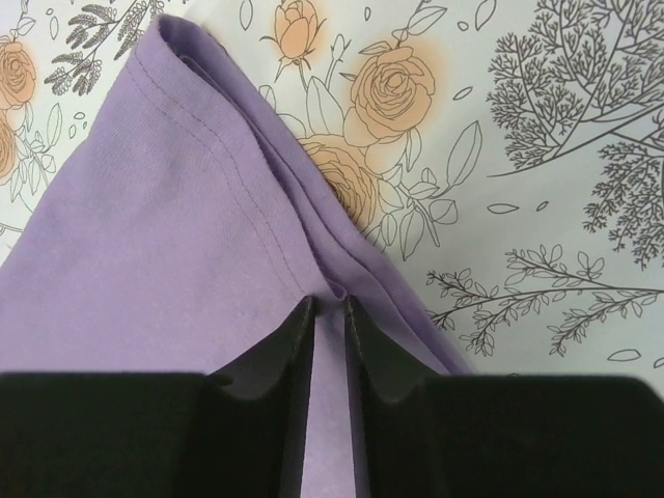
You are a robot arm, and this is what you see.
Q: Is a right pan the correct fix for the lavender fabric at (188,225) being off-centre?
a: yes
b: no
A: b
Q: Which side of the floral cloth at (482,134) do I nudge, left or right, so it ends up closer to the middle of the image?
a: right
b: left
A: a
